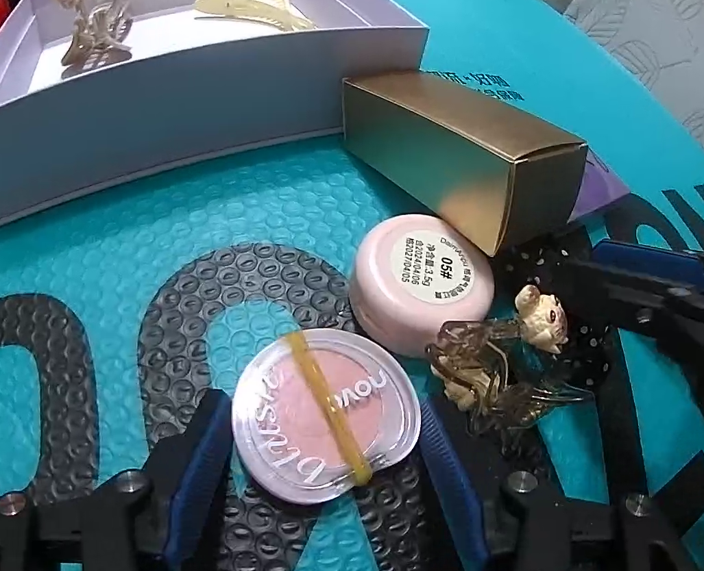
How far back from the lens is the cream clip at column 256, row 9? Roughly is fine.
~257mm.
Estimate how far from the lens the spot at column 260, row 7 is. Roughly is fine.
~255mm.
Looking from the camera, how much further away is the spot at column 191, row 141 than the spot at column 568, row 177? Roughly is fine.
~39mm.
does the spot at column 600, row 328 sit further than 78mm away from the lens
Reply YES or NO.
YES.
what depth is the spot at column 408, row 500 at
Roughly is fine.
~115mm.
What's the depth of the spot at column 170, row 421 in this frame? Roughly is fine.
~117mm.
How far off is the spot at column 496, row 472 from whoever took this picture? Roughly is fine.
~81mm.
